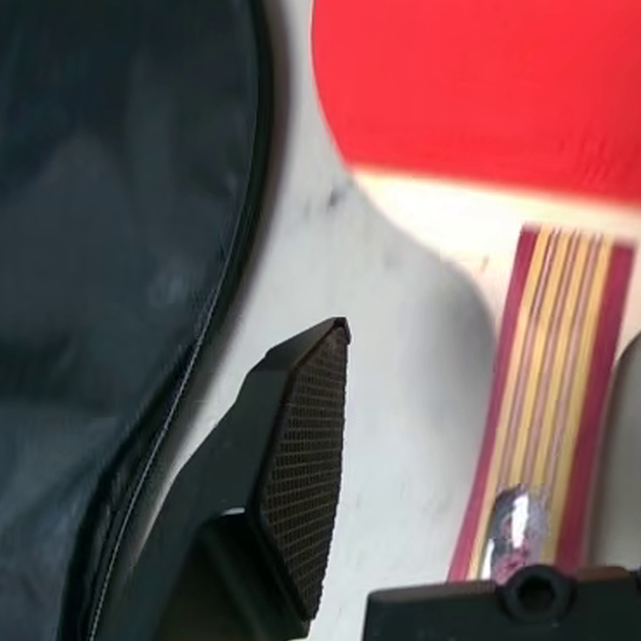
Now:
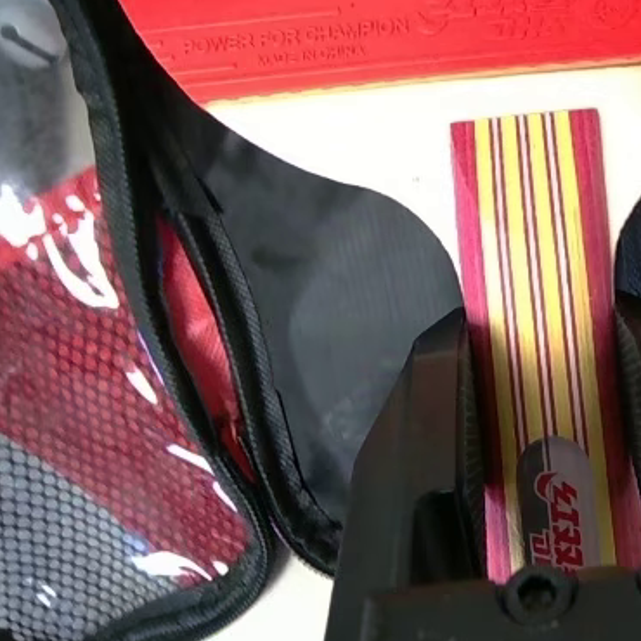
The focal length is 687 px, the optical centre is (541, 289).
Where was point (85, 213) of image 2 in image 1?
out of view
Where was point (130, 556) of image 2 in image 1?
out of view
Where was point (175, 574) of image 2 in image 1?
out of view
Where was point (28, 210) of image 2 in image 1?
out of view
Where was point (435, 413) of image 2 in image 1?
on the gripper
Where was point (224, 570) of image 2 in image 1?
out of view
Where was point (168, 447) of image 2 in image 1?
out of view
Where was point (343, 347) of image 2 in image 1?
out of view
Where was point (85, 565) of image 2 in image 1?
out of view
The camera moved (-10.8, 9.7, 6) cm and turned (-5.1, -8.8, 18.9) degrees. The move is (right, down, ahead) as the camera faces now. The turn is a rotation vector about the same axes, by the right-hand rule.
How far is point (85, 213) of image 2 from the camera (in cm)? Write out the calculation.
In image 1: out of view, so can't triangulate
Depth by eye: about 17.5 cm
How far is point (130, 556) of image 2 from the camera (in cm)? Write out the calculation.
In image 1: out of view, so can't triangulate
Depth by eye: about 19.2 cm
